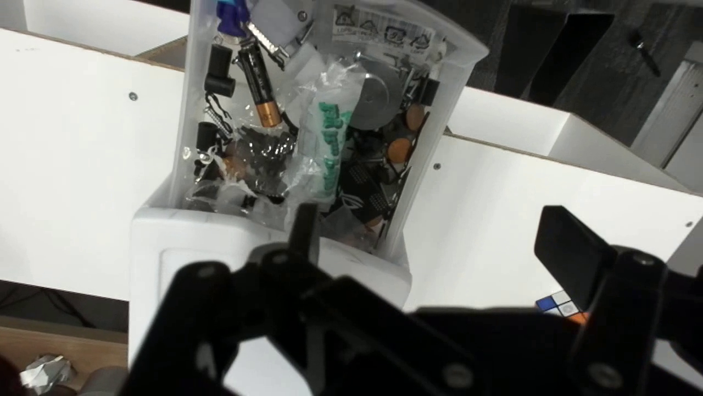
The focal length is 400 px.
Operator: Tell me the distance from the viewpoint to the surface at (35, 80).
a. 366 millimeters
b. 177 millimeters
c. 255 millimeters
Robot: a. 366 millimeters
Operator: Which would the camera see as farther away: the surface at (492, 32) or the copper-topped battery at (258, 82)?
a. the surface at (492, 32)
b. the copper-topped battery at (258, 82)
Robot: a. the surface at (492, 32)
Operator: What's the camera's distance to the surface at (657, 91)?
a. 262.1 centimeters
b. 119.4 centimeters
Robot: b. 119.4 centimeters
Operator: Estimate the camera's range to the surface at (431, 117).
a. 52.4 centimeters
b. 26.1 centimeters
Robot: b. 26.1 centimeters
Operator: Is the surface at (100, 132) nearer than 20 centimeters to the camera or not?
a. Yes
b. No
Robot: b. No
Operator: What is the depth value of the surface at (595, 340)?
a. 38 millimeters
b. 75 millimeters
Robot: b. 75 millimeters
